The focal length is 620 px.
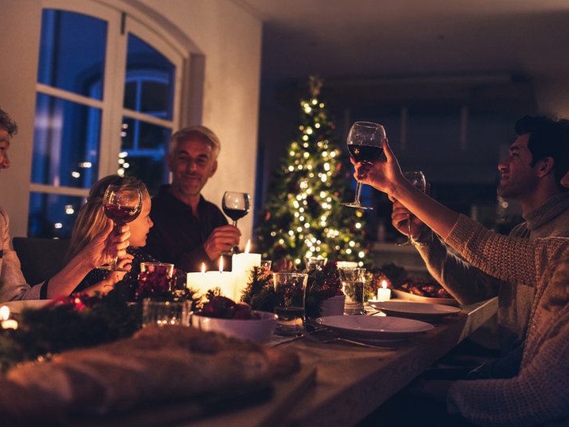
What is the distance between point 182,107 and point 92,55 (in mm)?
1077

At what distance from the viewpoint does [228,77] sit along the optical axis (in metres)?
5.45

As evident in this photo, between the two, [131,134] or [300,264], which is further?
[131,134]

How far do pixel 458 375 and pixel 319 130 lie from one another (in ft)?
13.0

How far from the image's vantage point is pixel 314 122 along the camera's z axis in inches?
222

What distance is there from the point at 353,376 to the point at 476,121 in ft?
28.7

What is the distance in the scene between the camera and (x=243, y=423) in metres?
0.76

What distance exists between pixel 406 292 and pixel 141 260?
1022 millimetres

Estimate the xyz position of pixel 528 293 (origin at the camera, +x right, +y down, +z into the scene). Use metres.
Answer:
(0.79, 0.26, 2.03)

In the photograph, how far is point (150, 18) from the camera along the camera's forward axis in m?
4.55

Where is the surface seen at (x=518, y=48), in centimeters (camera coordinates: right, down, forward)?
(234, -165, 626)

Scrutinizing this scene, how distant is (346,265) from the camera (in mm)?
2242

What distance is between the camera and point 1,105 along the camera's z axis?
3111mm

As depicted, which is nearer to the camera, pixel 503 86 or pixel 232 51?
pixel 232 51

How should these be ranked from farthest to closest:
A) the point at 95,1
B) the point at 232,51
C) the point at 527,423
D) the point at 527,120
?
the point at 232,51 > the point at 95,1 > the point at 527,120 > the point at 527,423

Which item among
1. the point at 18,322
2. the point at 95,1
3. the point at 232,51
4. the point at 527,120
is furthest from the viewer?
the point at 232,51

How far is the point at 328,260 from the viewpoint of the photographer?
6.48 feet

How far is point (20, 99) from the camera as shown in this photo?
3256 mm

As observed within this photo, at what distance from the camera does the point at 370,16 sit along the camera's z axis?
18.1 feet

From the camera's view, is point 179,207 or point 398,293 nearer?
point 398,293

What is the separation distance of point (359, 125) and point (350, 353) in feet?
2.48

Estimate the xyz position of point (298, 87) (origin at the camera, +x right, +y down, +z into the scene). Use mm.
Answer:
(178, -1631, 8051)

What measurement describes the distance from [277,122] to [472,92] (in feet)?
11.7
